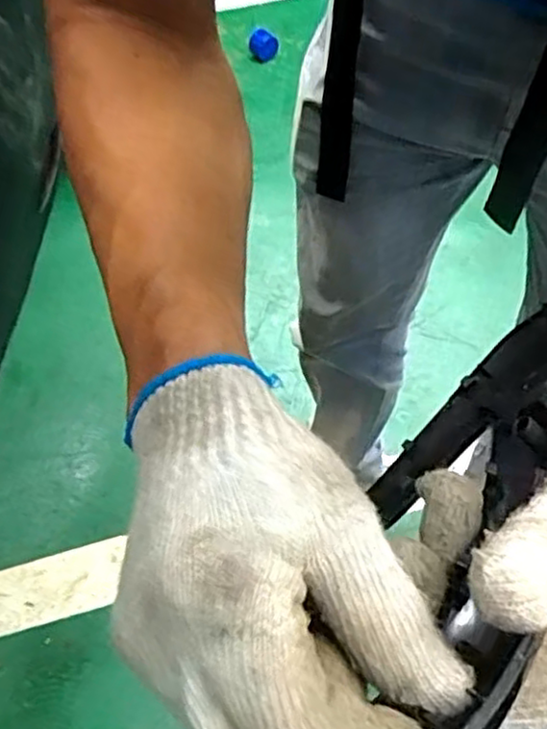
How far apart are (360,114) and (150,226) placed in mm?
368

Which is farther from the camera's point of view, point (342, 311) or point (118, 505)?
point (118, 505)

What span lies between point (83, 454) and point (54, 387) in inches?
5.04

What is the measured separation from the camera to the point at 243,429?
0.22 metres

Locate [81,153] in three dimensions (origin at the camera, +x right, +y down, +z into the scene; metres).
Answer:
(-0.085, -0.093, 0.310)

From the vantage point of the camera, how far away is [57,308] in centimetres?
122.4

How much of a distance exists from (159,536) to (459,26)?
18.13 inches

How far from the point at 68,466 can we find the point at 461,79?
86.1cm

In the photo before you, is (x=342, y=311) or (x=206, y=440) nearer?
(x=206, y=440)

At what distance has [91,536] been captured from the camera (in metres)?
1.08

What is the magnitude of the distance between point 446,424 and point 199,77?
0.21m

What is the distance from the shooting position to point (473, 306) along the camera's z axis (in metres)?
1.30

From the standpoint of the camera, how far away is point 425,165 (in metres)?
0.62

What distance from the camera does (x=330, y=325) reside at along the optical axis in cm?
75.6

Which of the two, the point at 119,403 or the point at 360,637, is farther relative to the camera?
the point at 119,403

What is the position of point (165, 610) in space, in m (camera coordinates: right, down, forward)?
(-0.029, 0.065, 0.184)

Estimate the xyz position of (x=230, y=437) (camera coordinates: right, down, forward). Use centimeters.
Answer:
(-1.4, 2.3, 22.0)

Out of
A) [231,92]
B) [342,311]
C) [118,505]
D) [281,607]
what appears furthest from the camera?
[118,505]

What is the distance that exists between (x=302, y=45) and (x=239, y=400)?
3.558 ft

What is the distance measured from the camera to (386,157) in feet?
2.04

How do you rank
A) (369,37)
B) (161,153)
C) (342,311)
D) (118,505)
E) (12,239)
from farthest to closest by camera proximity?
(118,505), (342,311), (12,239), (369,37), (161,153)

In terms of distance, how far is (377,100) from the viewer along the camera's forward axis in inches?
22.94

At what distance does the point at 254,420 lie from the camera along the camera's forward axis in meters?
0.23
